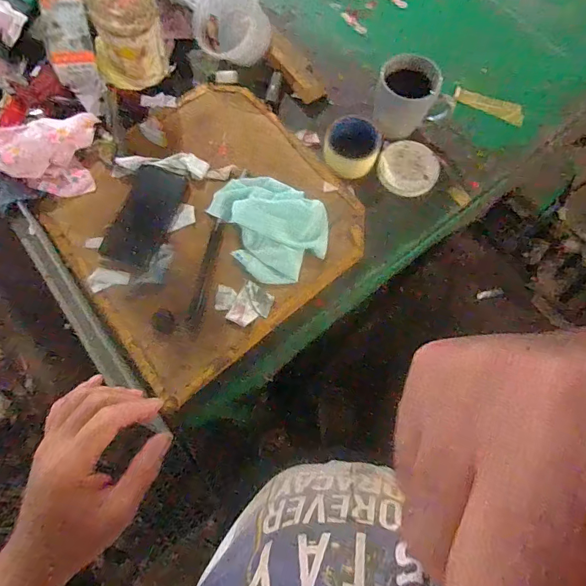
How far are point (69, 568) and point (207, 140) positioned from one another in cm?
55.5

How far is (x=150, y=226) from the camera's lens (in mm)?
576

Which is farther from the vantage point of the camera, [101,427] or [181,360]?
[181,360]

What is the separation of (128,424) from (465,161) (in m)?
0.605

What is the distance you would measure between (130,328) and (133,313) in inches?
0.84

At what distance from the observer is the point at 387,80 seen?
0.562 m

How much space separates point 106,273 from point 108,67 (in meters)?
0.356

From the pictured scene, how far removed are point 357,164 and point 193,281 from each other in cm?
31.8

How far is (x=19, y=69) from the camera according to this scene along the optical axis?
0.652 metres

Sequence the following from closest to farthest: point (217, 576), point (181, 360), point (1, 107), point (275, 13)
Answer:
point (217, 576) → point (181, 360) → point (1, 107) → point (275, 13)

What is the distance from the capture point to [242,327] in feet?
1.781

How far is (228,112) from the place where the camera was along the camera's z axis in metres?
0.634

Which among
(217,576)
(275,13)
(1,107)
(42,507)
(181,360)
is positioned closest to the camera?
(42,507)

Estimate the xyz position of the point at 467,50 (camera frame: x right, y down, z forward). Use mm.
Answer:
(340, -479, 754)

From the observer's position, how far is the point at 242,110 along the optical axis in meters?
0.638

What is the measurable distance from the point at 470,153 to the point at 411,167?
0.109m

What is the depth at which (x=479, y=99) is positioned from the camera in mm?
677

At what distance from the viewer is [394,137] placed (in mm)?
631

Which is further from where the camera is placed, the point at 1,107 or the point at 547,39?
the point at 547,39

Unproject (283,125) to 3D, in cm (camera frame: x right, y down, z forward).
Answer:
(-1.8, -28.2, 63.7)

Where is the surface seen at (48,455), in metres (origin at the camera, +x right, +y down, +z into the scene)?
(-0.189, 0.123, 0.304)

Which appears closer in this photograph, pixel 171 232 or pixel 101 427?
pixel 101 427

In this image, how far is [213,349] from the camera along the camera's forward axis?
535mm
